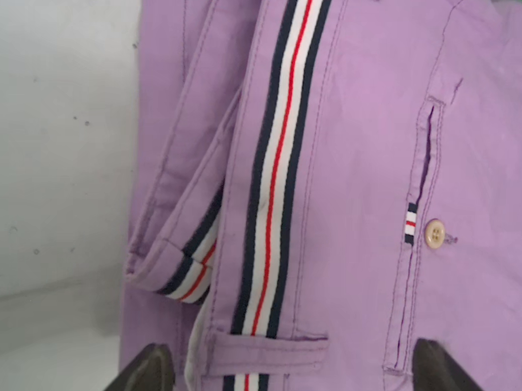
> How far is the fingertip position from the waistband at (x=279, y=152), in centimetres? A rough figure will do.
7 centimetres
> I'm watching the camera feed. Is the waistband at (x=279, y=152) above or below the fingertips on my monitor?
above
